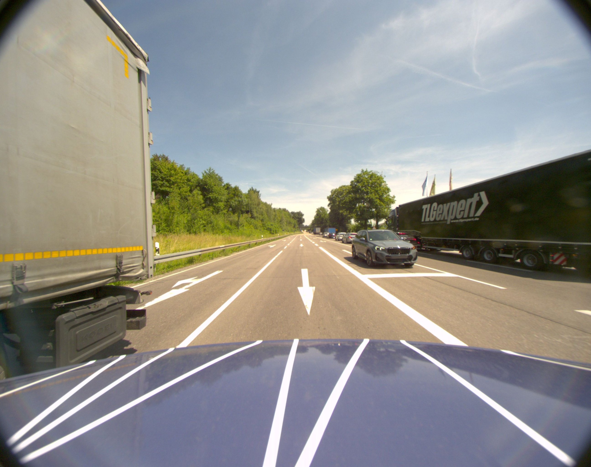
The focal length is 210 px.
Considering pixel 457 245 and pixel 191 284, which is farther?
pixel 457 245

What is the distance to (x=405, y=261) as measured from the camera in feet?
26.4

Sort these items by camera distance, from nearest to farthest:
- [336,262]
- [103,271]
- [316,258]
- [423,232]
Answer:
[103,271]
[336,262]
[316,258]
[423,232]

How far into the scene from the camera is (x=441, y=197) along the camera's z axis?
13.3 m

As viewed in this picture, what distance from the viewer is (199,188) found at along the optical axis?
4219cm

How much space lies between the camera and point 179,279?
814cm

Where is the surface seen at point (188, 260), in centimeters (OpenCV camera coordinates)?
(-661, 151, 1270)

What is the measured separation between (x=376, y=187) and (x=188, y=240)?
4420 cm

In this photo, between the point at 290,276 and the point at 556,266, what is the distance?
9.44 metres

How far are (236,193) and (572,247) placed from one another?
174 ft

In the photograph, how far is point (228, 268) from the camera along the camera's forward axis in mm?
10328

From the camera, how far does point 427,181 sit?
33.6 meters

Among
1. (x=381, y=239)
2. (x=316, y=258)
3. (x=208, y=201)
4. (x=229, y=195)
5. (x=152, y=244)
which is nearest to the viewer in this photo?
(x=152, y=244)

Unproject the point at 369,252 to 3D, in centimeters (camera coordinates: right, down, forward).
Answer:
(306, 72, 878)

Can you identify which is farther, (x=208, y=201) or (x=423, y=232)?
(x=208, y=201)

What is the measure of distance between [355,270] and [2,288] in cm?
866

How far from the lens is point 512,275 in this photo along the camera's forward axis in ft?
25.2

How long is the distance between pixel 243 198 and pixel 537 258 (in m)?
39.7

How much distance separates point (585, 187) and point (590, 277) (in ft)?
10.0

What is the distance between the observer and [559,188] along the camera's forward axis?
7065 millimetres

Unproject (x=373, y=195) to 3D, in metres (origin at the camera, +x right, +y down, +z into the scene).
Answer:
(17.43, -9.28, 47.32)

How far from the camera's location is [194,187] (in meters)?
47.1

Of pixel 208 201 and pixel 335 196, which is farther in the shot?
pixel 335 196
